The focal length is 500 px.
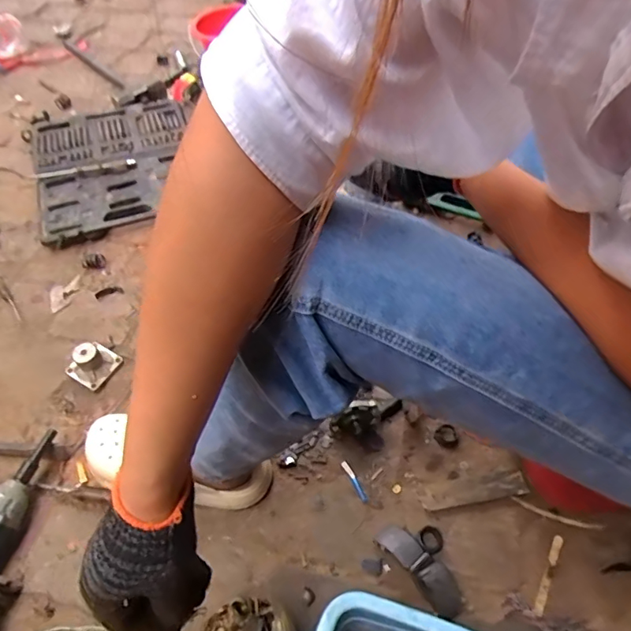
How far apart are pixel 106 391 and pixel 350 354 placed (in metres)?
0.555

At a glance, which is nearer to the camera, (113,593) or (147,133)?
(113,593)

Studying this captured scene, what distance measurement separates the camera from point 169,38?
51.63 inches

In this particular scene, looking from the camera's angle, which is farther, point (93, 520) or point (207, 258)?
point (93, 520)

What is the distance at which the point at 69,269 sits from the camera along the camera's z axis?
900 millimetres

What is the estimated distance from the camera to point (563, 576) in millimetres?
602

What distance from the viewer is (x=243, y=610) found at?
0.521 meters

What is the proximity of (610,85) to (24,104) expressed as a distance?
1264mm

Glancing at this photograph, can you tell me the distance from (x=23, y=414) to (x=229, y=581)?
0.395 meters

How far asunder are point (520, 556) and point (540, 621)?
6.9cm

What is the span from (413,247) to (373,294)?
43 mm

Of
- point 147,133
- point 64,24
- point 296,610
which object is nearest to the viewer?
point 296,610

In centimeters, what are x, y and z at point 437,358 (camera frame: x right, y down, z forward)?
(7.9, 2.8, 32.3)

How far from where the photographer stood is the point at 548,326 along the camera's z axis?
33.4 centimetres

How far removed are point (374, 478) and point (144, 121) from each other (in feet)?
2.922

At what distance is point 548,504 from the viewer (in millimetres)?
658

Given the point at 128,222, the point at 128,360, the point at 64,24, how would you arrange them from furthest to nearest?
the point at 64,24 > the point at 128,222 > the point at 128,360

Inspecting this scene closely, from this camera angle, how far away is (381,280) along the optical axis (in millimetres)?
305

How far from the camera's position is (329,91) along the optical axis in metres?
0.220

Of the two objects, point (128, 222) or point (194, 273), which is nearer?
point (194, 273)

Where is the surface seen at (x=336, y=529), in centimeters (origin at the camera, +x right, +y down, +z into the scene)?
(2.7, 27.7, 64.3)

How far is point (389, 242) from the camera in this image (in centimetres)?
31.4

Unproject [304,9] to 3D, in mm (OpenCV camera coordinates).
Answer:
(-4, -125, 204)
